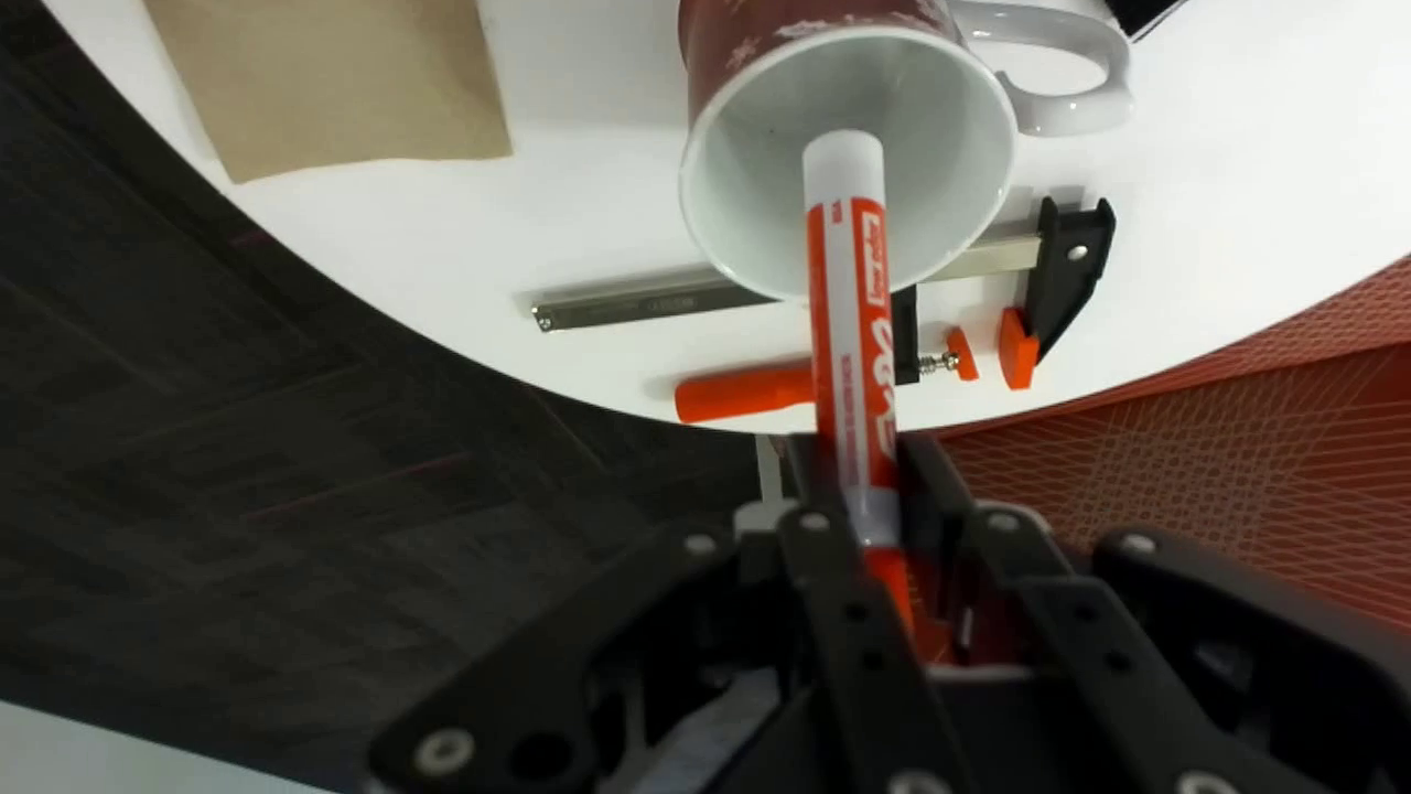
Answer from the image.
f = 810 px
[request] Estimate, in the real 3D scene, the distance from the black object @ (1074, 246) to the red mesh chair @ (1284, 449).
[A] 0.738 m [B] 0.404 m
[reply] [A]
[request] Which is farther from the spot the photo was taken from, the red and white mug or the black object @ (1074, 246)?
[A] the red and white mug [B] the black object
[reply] [B]
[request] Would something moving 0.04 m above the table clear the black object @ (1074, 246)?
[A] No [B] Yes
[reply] [B]
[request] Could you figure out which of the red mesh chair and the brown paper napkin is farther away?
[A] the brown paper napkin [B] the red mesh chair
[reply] [B]
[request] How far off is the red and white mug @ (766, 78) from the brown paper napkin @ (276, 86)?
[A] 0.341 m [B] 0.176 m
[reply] [B]
